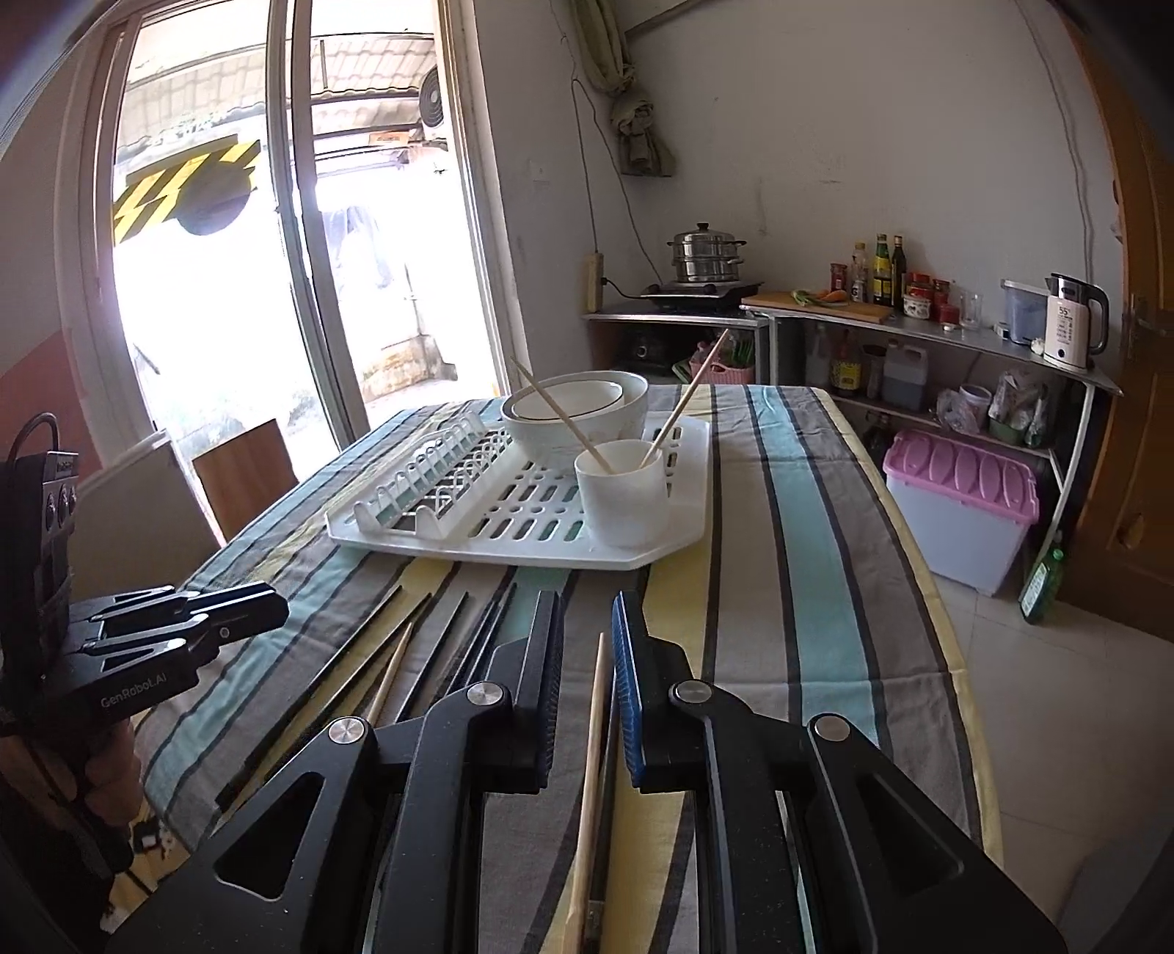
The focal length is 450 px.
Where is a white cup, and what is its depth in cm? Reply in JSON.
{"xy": [625, 505], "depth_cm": 32.3}
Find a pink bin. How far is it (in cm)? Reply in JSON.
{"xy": [968, 501], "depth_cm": 89.3}
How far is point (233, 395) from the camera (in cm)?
101.4
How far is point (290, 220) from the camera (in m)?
0.937
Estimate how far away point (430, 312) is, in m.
2.499
